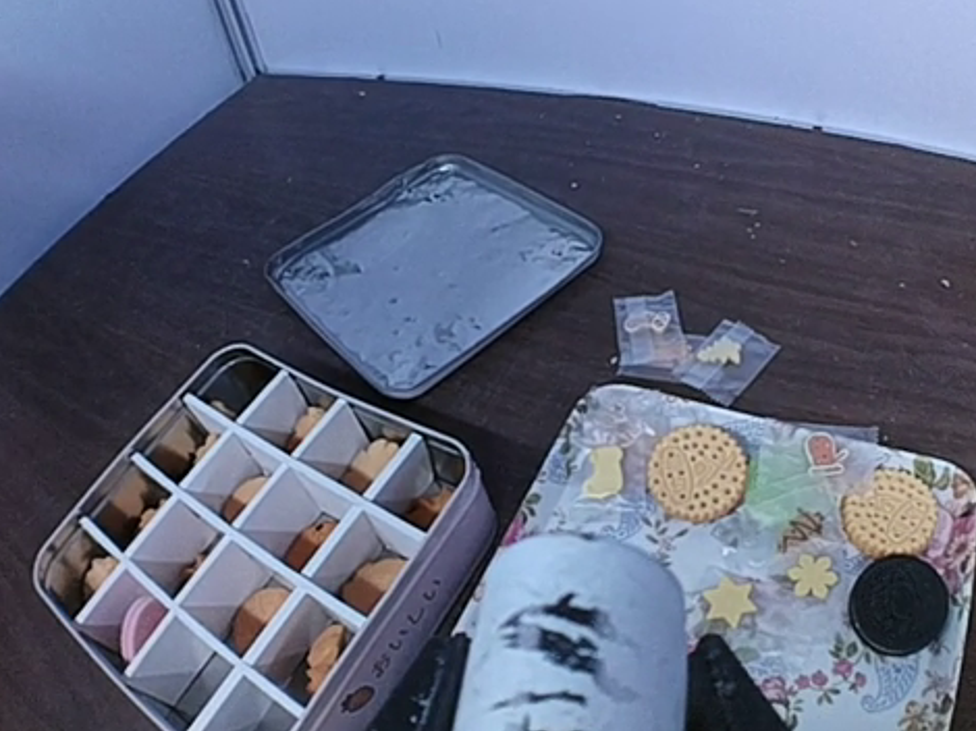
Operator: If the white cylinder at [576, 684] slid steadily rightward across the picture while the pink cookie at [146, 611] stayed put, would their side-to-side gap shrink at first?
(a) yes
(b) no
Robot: (b)
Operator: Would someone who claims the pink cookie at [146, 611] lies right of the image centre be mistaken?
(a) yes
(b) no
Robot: (a)
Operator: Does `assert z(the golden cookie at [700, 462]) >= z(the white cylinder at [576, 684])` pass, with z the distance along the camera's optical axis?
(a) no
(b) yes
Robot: (b)
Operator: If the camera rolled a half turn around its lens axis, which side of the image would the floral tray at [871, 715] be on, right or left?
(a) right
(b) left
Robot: (b)
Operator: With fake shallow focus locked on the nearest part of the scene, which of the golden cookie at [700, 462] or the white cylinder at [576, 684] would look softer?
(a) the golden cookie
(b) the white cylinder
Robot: (a)
